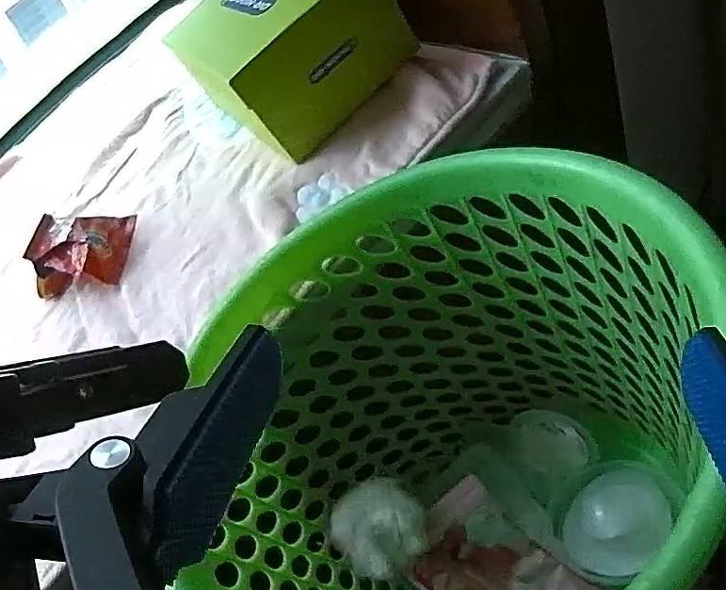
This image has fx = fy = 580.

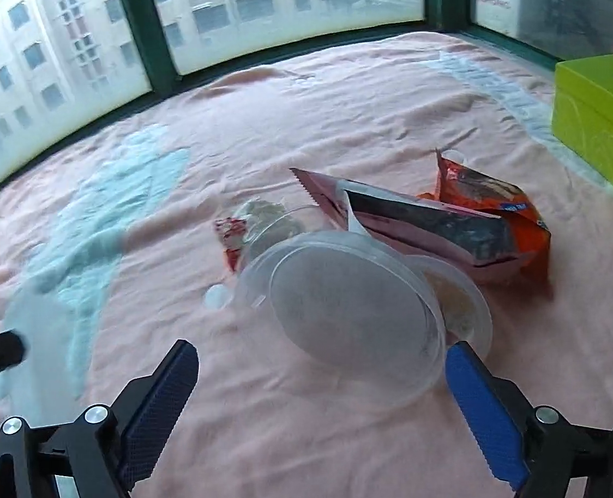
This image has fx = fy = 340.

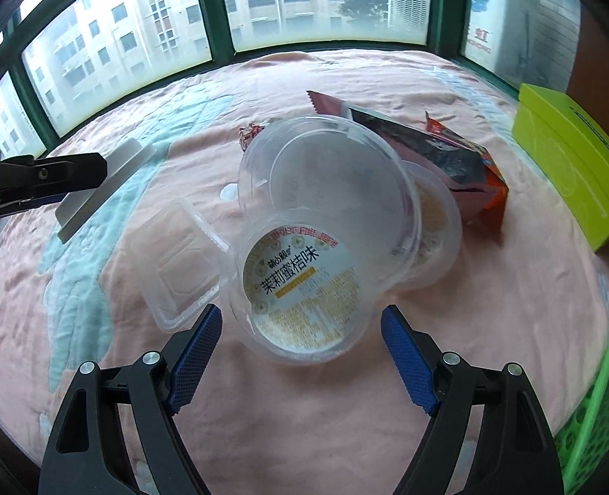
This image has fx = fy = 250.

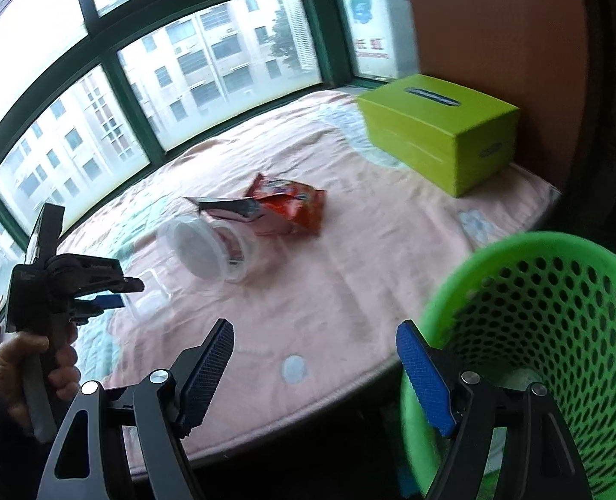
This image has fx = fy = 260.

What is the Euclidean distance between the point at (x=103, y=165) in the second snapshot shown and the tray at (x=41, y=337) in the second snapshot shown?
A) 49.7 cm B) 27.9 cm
B
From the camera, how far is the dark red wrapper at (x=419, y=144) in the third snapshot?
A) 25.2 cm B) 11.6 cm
B
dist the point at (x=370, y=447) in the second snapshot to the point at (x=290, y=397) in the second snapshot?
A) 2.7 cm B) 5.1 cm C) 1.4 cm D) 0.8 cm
B
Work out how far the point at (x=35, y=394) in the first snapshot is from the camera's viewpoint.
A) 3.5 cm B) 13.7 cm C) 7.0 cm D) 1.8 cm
B
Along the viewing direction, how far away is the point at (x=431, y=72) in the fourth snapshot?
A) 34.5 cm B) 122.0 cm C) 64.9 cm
A
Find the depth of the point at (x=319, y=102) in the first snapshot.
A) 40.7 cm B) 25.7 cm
A
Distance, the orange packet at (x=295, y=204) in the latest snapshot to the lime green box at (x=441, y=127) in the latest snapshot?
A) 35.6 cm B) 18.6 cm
B
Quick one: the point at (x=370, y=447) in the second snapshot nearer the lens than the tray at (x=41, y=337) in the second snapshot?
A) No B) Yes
B
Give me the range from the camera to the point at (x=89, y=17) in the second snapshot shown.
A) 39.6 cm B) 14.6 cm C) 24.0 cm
A
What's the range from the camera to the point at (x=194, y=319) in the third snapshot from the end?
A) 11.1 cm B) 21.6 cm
B
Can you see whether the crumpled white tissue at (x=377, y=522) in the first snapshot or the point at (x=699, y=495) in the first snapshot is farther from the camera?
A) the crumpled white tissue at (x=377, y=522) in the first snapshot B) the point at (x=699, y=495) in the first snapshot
A
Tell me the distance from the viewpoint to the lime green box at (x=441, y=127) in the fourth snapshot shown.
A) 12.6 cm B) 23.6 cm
B
